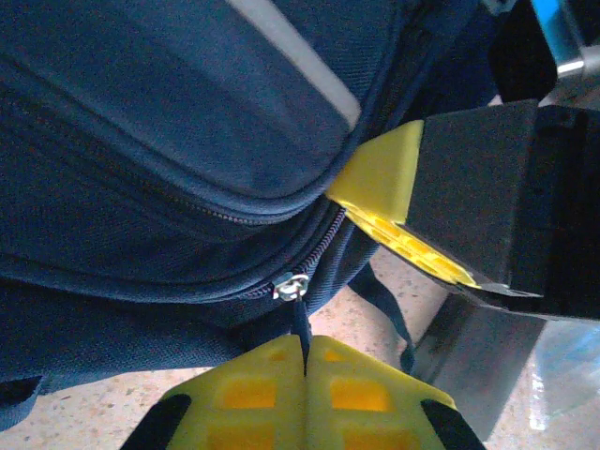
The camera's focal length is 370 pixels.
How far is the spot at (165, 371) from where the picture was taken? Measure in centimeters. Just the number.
16.9
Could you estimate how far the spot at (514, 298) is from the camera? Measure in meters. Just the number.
0.127
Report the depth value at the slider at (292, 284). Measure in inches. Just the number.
5.6
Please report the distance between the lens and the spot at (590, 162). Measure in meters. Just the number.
0.109
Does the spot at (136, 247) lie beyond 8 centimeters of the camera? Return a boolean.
true
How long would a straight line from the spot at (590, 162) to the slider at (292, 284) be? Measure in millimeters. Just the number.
106
